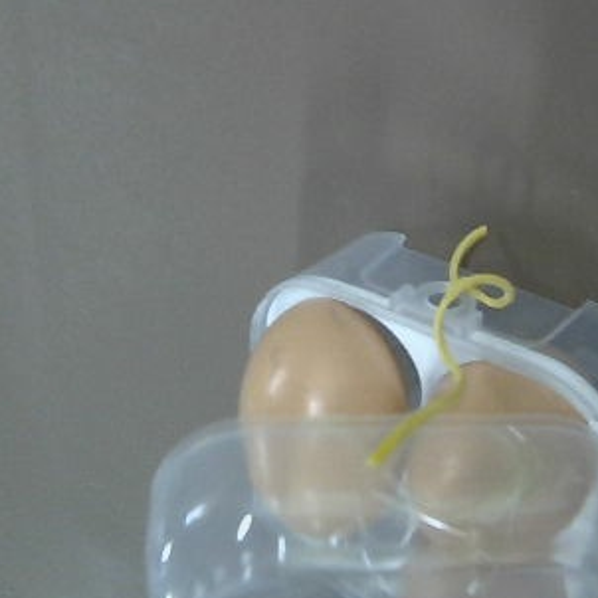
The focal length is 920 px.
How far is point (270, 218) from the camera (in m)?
0.282
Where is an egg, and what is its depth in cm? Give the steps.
Location: (321, 373)
Endpoints: (293, 530), (347, 305)
Apparent size = √((347 - 293)² + (530 - 305)²) = 231 px
Physical size ≈ 5.5 cm
Depth = focal length × physical size / apparent size = 920 × 5.5 / 231 = 21.9 cm
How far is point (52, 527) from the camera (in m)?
0.442
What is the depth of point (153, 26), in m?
0.278
